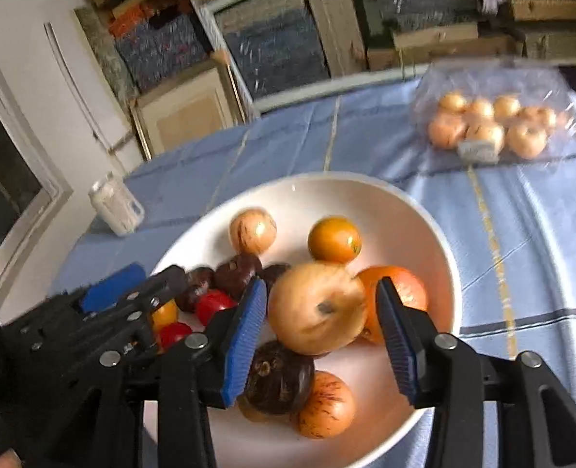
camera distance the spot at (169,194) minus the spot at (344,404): 0.334 m
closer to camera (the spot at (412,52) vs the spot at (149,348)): The spot at (149,348)
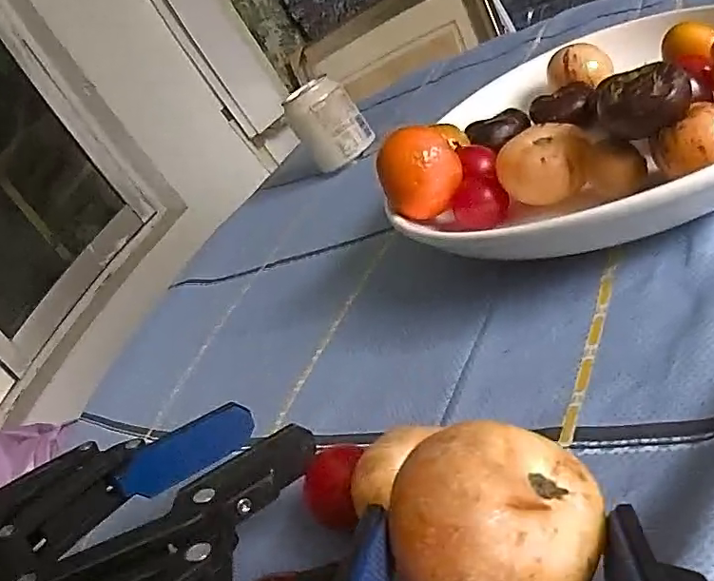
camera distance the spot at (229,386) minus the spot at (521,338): 0.141 m
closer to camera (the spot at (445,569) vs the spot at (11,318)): The spot at (445,569)
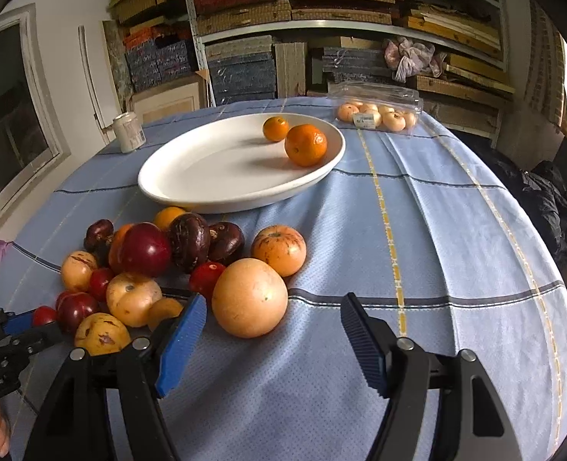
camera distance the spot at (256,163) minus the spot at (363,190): 0.047 m
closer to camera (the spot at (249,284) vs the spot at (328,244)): The spot at (249,284)
